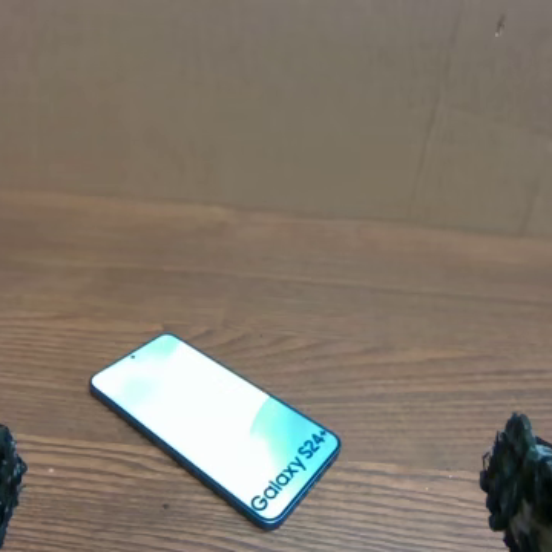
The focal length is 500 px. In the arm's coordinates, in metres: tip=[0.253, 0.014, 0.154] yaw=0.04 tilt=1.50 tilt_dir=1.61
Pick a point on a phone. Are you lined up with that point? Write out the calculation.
Phone: pixel (216, 427)
Where the gripper would land, going straight down: below the image
Error right in the image ≈ -0.013 m
Error up in the image ≈ 0.152 m
Image right, in the arm's axes = (cos(yaw), sin(yaw)) = (cos(0.04), sin(0.04)) = (0.999, 0.040)
Image up, in the arm's axes = (-sin(yaw), cos(yaw)) = (-0.040, 0.999)
Move = error right · image right + error up · image up = -0.013 · (0.999, 0.040) + 0.152 · (-0.040, 0.999) = (-0.019, 0.151) m
Target = tip + move = (0.253, 0.014) + (-0.019, 0.151) = (0.234, 0.165) m
Length of the move = √((-0.019)² + 0.151²) = 0.152 m
Lined up (within 0.02 m)? 0.152 ≥ 0.02, so no
